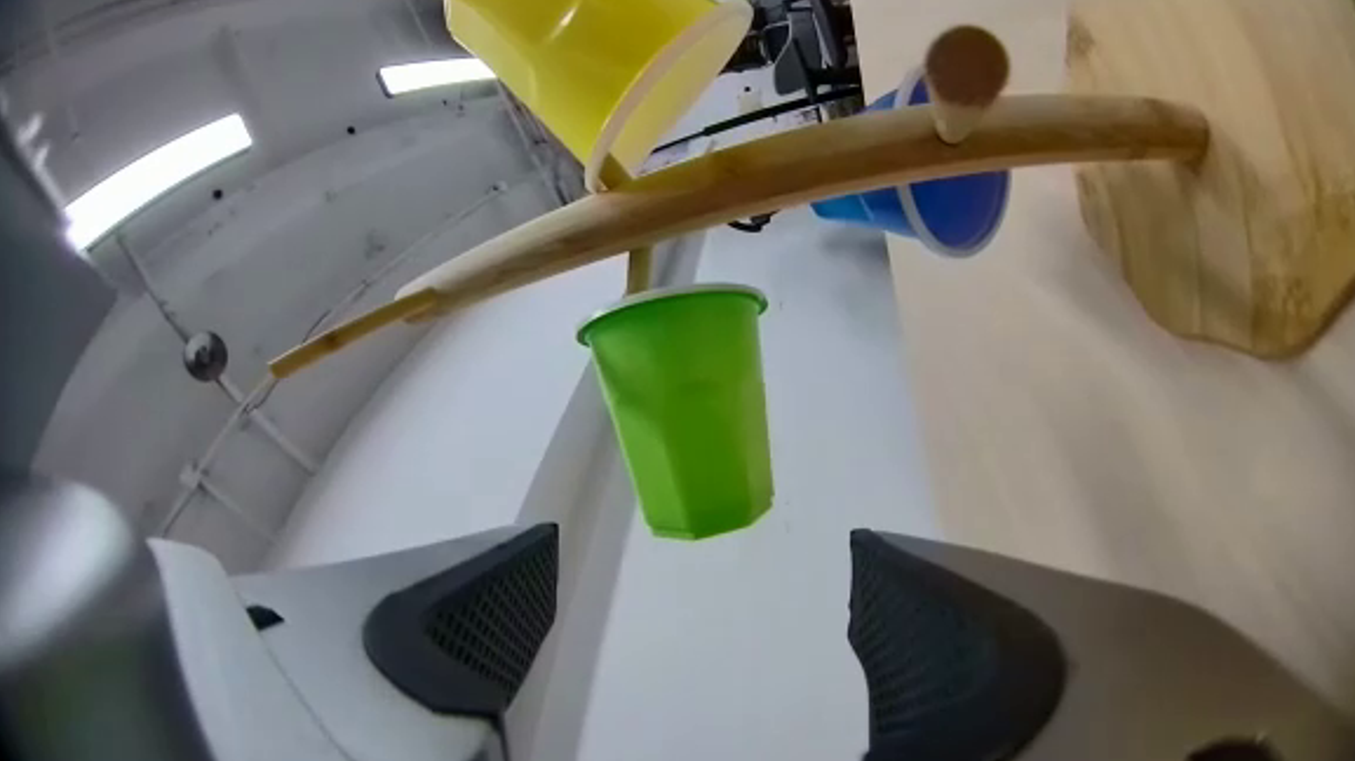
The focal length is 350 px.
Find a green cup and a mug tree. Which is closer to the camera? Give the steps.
Green cup: at (684, 414), depth ≈ 10.3 cm
Mug tree: at (886, 170), depth ≈ 8.0 cm
Depths: 8.0 < 10.3
Closer: mug tree
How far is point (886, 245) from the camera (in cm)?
113.9
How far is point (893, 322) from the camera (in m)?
0.865
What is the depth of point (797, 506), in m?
0.614
